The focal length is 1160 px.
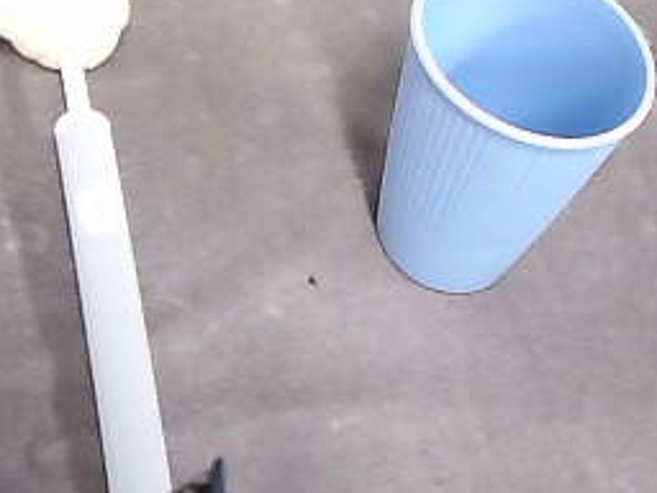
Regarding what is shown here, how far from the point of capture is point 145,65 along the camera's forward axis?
0.474 m

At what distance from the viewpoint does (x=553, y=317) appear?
0.444 m

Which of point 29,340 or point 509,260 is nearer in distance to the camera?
point 29,340

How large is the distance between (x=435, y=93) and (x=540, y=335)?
125 mm

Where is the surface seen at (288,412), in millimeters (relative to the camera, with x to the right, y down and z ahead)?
(-13, 57, 400)

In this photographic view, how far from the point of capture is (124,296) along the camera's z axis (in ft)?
1.291

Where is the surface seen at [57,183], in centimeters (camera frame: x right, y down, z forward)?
(-9.6, -2.2, 43.6)

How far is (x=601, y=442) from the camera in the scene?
0.417 m

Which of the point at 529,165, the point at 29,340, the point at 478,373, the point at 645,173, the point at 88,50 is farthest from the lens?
the point at 645,173

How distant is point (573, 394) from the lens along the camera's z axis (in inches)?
16.79

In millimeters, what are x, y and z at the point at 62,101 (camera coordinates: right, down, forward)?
(-99, -54, 457)

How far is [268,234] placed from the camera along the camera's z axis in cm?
44.0

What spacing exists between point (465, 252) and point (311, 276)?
60 millimetres

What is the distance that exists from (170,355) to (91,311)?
3.1 centimetres

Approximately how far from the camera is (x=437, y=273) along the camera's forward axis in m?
0.428

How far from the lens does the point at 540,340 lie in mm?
437

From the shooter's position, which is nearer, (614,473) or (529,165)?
(529,165)

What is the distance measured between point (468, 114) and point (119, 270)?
0.429 feet

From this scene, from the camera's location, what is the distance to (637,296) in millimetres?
458

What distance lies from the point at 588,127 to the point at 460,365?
0.099m

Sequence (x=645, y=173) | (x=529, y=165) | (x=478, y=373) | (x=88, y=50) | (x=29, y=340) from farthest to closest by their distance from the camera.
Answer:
(x=645, y=173) → (x=88, y=50) → (x=478, y=373) → (x=29, y=340) → (x=529, y=165)

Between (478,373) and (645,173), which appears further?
(645,173)

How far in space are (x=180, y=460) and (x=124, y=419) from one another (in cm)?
2.5
